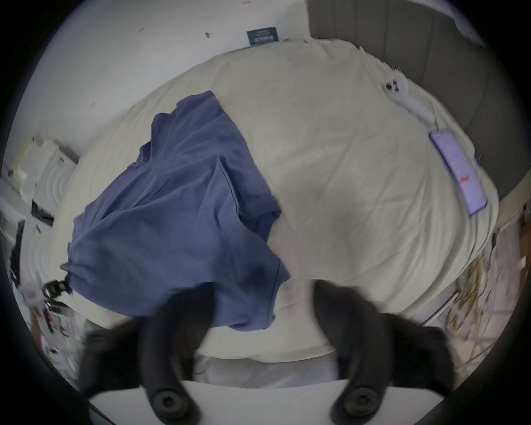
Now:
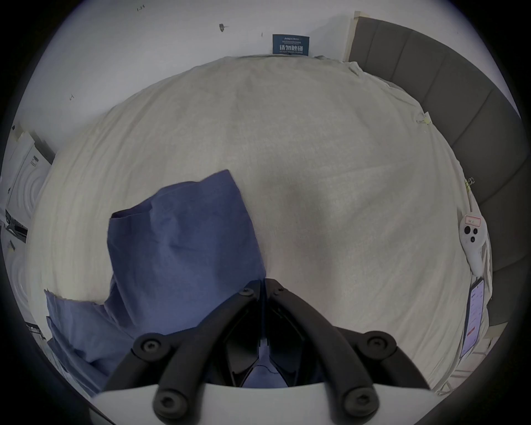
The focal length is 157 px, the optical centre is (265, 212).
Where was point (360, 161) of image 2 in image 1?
[278, 74]
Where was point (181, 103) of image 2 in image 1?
[188, 83]
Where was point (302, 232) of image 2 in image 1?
[239, 97]
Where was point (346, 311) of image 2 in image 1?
[259, 114]
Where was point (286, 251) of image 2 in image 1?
[231, 103]
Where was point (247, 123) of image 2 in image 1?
[223, 78]
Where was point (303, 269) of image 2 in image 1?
[237, 106]
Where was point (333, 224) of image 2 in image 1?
[254, 92]
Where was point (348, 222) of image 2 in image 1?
[263, 90]
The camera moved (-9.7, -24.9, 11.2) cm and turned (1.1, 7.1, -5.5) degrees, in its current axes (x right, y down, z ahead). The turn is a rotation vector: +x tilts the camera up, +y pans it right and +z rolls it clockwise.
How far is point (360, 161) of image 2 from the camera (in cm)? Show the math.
Match in image 1: (278, 74)
Lens distortion: too large to triangulate
Depth by eye ≈ 17.3 cm
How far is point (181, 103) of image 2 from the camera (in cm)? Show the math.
Match in image 1: (188, 83)
Lens distortion: too large to triangulate
Depth by eye ≈ 26.0 cm
